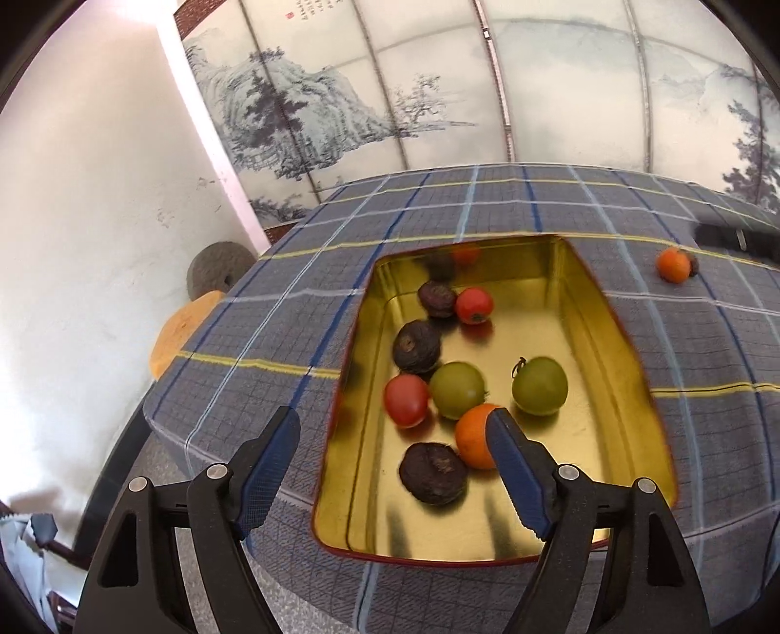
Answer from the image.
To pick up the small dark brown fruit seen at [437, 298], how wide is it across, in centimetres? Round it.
3 cm or so.

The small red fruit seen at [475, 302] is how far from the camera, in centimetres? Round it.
It's about 23 cm away.

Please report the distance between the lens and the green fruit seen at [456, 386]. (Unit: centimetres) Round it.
It's 17 cm away.

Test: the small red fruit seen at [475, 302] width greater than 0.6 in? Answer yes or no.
Yes

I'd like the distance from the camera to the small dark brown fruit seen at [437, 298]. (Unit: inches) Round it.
I'd say 10 in.

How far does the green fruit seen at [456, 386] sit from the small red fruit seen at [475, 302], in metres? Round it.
It comes to 0.08 m.

